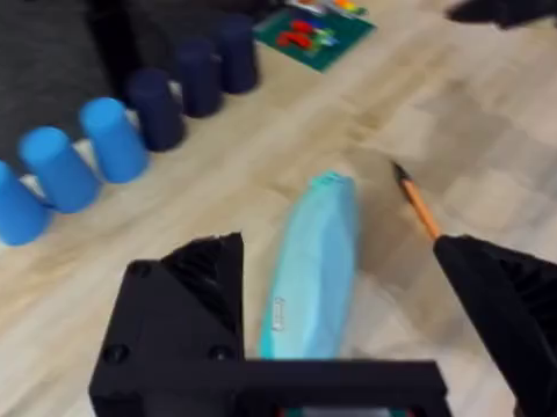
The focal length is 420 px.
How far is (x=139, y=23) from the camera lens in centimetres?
62.4

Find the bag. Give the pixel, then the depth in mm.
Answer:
(313, 266), 419 mm

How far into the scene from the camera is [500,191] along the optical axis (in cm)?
58.9

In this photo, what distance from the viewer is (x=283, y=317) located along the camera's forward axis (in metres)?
0.42

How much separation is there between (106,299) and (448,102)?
1.889ft

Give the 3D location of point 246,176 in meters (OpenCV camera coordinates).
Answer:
(-0.046, -0.045, 0.596)

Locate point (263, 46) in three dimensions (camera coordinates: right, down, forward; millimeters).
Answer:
(-27, -289, 758)

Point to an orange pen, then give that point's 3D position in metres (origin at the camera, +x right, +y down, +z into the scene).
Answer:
(417, 203), at (0.179, -0.007, 0.568)

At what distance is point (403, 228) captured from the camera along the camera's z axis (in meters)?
0.55

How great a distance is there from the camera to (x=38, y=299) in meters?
0.49

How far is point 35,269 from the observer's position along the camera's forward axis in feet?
1.67

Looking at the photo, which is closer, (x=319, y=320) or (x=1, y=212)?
(x=319, y=320)

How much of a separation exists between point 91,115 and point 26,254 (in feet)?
0.65

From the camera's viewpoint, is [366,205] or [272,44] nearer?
[366,205]

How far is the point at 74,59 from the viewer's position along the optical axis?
0.57 metres

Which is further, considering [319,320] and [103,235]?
[103,235]

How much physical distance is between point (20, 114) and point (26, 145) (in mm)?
106

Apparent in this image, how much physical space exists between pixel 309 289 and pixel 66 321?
289 millimetres

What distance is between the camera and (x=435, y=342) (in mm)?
475
